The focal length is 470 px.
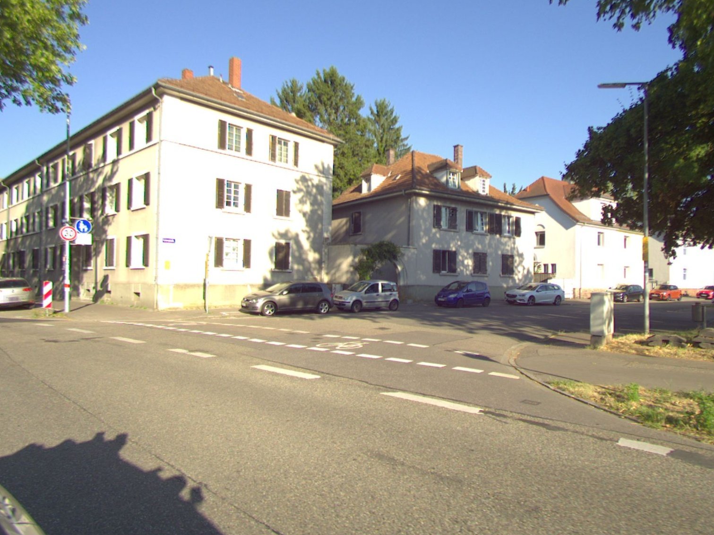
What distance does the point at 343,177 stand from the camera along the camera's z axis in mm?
46256

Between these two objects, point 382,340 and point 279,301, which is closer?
point 382,340

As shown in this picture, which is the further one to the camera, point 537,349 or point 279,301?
point 279,301

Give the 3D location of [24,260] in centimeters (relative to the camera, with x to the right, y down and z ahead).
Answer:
(-2682, -53, 3940)

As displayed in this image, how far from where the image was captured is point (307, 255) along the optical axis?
2745cm

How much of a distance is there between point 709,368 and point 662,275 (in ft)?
170

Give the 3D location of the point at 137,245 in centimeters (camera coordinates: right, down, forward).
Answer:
(-1079, -108, 2378)

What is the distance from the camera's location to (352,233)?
35337mm

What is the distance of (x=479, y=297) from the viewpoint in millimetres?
27835

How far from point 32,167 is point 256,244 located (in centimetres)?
2433

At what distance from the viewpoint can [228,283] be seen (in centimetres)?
2379

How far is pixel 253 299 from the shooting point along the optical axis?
20314 mm

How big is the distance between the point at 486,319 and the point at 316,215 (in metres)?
13.5

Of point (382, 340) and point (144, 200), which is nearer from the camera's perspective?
point (382, 340)

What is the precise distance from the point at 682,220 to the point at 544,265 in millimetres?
26543

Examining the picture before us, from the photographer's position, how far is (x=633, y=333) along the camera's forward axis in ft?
39.0

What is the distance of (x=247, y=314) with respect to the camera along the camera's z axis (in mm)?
20372

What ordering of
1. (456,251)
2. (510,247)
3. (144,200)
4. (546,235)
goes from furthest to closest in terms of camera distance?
(546,235) > (510,247) > (456,251) > (144,200)

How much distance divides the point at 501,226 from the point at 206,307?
22.6 meters

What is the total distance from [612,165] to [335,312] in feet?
40.7

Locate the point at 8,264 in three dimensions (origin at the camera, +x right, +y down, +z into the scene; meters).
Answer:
(-30.78, -0.25, 43.25)

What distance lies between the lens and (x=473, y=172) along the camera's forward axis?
3488 centimetres

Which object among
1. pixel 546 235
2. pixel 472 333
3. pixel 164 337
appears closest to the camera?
pixel 164 337
